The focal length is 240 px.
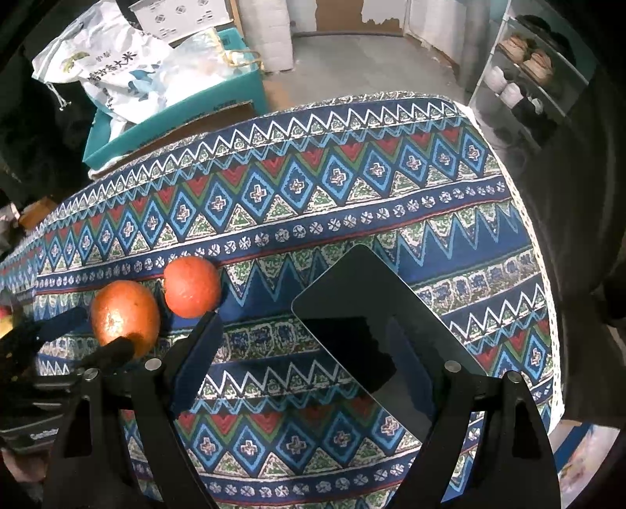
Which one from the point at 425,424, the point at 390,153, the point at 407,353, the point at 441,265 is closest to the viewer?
the point at 407,353

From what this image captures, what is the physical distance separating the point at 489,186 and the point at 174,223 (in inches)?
11.82

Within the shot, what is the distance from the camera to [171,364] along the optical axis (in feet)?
0.233

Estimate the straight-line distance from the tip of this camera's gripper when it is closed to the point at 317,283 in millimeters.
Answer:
48

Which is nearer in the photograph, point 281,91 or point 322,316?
point 322,316

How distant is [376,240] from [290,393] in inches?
5.32

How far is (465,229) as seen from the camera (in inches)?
6.65

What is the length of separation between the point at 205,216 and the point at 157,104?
322 millimetres

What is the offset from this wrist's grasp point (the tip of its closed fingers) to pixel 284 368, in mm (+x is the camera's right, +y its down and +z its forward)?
(-15, 48, 35)

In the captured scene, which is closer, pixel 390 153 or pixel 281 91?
pixel 390 153

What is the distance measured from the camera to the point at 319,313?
166 mm

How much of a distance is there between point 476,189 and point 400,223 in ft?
0.280

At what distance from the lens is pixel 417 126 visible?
0.195 meters

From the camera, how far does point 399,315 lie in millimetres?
159

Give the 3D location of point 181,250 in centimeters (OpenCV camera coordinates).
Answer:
(-10.9, -0.3, 19.7)

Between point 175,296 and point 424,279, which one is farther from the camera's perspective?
point 424,279

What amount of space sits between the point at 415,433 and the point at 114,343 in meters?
0.220

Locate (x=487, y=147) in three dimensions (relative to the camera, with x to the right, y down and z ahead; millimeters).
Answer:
(189, -108, 176)

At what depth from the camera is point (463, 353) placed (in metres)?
0.141

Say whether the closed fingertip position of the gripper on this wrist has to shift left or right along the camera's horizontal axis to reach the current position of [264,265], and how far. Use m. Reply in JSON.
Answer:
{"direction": "left", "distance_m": 0.031}

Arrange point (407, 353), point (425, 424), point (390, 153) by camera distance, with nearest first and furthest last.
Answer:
point (407, 353) < point (425, 424) < point (390, 153)

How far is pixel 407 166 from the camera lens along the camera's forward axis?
196mm

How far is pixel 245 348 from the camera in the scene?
0.561ft

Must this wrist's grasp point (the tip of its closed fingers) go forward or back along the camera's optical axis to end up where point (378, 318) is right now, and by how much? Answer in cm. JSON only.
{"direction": "forward", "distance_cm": 3.1}

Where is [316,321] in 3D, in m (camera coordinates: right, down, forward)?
(0.010, 0.047, 0.164)

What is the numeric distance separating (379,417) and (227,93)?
443 mm

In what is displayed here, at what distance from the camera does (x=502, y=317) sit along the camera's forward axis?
14.2 centimetres
